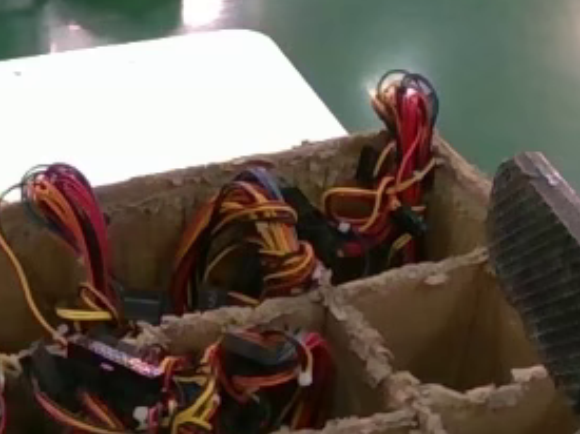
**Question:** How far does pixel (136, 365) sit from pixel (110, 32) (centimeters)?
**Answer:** 245.4 cm.

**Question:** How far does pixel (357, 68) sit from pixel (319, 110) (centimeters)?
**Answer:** 163.2 cm.

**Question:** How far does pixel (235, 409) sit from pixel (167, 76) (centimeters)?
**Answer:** 73.1 cm.

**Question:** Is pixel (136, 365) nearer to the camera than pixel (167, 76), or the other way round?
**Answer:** Pixel (136, 365).

